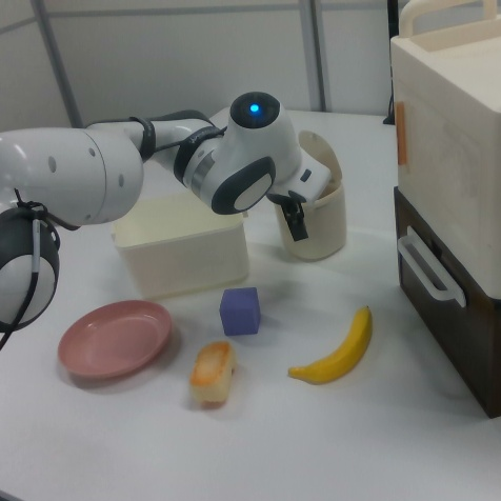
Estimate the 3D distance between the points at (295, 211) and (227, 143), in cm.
24.7
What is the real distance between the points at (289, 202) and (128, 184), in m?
0.391
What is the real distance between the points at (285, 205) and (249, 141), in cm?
21.7
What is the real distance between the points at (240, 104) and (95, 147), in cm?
25.5
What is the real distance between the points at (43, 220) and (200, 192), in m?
0.310
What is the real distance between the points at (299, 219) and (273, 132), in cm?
22.8
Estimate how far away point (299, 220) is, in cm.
108.1
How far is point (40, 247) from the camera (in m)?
0.600
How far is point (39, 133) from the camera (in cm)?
66.2
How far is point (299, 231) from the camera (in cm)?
110.0
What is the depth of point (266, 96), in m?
0.897
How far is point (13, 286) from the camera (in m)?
0.571
